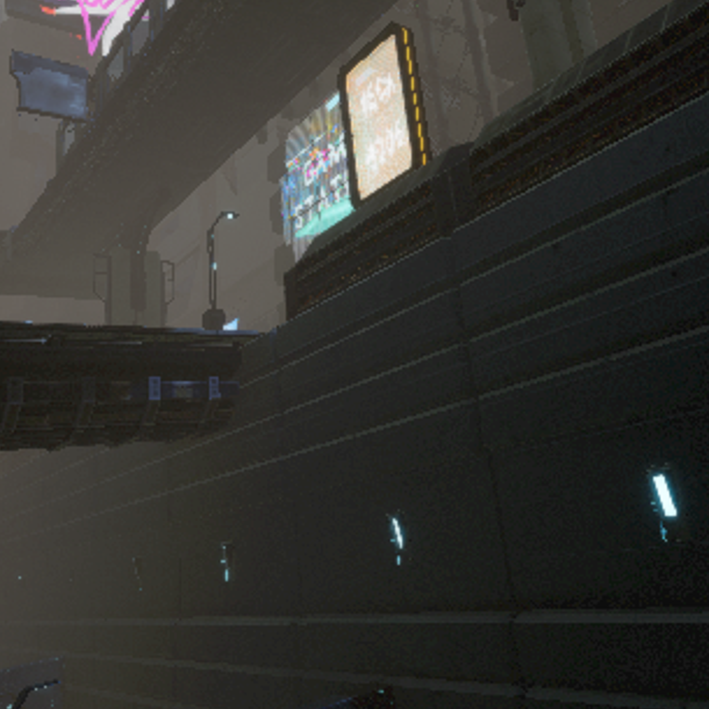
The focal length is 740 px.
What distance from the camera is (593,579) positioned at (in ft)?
33.4

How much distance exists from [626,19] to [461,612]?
1850 cm

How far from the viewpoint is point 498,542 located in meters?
11.7

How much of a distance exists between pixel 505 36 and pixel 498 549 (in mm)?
20828

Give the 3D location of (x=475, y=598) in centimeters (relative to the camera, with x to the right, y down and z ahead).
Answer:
(196, 370, 1207)

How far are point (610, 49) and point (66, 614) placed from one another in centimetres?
2620

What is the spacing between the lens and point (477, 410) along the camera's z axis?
11980 mm

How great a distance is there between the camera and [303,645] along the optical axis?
15736mm

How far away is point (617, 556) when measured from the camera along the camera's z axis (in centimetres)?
986

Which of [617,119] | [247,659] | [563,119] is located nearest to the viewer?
[617,119]

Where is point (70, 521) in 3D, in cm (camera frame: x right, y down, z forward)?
(-947, 546, 2847)

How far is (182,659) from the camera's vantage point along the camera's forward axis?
68.4ft

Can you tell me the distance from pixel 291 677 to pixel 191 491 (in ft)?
19.4

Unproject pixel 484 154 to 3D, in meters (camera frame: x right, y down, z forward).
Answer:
(2.30, -3.52, 12.48)

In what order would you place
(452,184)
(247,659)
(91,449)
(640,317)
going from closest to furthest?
(640,317), (452,184), (247,659), (91,449)

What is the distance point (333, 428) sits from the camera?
15102mm

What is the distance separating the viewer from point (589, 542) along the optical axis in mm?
10232

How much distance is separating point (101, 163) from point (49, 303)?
54.5 meters

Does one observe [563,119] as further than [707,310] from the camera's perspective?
Yes

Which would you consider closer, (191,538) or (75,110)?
(191,538)

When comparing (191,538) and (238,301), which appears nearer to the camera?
(191,538)

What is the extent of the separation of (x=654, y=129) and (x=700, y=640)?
6228 millimetres

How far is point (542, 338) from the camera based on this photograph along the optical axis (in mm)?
10640
